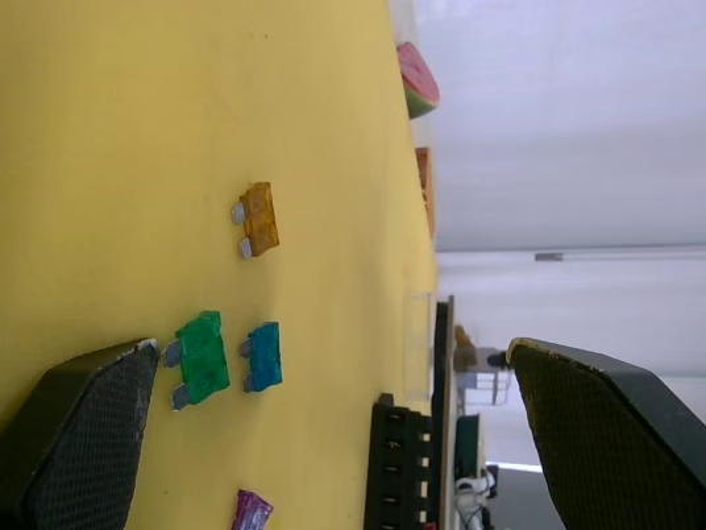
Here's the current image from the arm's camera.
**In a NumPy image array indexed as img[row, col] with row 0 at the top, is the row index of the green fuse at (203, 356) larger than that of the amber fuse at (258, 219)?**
yes

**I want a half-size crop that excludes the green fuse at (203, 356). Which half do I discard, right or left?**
left

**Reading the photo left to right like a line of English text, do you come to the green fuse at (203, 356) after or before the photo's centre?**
before

